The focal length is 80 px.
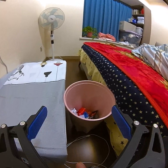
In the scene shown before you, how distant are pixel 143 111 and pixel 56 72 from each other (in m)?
0.524

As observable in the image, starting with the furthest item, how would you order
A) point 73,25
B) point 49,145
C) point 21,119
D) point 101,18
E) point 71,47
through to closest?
point 101,18 > point 71,47 > point 73,25 > point 21,119 > point 49,145

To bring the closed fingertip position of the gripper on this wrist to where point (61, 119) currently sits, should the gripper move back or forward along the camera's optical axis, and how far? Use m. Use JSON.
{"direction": "forward", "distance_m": 0.122}

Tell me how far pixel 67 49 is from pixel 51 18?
0.784m

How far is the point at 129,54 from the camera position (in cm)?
76.1

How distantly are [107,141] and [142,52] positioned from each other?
0.954 m

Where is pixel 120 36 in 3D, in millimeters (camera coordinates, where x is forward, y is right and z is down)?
(2049, 1201, -1555)

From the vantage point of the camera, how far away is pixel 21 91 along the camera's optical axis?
33.2cm

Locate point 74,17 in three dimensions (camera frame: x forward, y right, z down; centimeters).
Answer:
(115.6, -16.9, -133.5)

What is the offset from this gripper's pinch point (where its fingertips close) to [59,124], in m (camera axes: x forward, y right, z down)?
(0.108, -0.073, 0.099)

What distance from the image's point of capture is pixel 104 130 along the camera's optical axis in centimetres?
52.2

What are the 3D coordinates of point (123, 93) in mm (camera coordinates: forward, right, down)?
(305, 167, 38)

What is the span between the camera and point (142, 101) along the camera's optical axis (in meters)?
0.206

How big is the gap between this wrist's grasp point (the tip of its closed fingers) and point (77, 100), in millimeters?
390

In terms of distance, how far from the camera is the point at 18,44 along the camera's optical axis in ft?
1.624

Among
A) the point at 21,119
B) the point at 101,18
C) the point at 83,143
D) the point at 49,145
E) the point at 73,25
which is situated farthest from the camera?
the point at 101,18

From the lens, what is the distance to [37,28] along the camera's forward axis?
2.836ft

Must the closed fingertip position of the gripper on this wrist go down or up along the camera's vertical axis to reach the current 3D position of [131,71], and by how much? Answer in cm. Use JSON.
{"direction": "up", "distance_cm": 9.6}

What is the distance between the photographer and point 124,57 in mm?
490

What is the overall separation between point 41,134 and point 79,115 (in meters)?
0.308

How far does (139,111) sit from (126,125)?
0.704ft

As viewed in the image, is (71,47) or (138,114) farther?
(71,47)

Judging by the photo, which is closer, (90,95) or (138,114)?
(138,114)

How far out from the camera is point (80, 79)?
1.138 metres

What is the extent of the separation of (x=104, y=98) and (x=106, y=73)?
14.4 centimetres

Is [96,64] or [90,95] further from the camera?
[96,64]

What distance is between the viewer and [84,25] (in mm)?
1784
